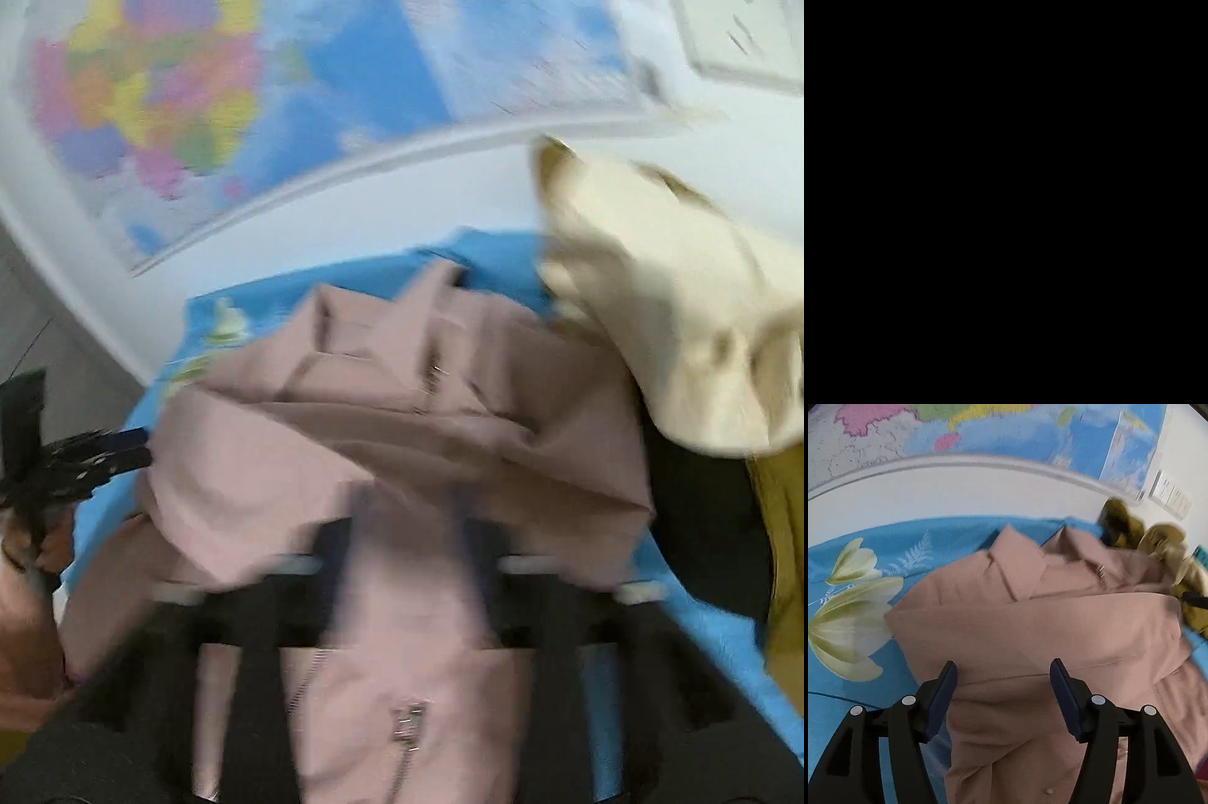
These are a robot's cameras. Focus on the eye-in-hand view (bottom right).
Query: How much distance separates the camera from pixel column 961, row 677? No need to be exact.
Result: 0.13 m.
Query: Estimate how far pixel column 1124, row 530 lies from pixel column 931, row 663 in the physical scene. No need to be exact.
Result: 0.41 m.
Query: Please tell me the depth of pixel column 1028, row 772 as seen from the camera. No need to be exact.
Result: 0.10 m.
